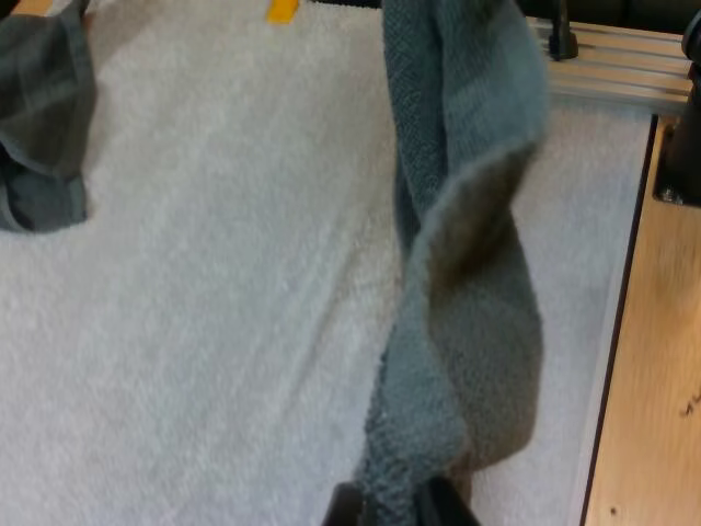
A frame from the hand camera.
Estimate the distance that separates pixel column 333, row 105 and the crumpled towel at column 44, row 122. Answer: Roughly 25.3 cm.
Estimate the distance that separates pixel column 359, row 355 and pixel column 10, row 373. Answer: Roughly 25.4 cm.
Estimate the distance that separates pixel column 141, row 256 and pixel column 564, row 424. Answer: Roughly 33.9 cm.
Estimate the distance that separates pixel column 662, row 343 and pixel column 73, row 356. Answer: Roughly 42.0 cm.
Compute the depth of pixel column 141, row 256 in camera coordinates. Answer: Roughly 52.8 cm.
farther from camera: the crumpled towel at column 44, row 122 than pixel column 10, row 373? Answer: Yep.
